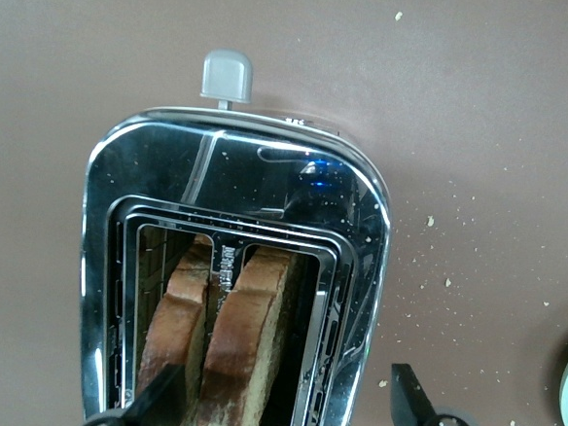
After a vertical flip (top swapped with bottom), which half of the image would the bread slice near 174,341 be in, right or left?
left
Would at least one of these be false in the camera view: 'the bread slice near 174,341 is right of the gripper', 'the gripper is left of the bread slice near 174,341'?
yes
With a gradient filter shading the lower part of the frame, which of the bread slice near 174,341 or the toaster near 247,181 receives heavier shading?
the bread slice
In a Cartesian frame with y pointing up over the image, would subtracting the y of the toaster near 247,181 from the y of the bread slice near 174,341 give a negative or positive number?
negative
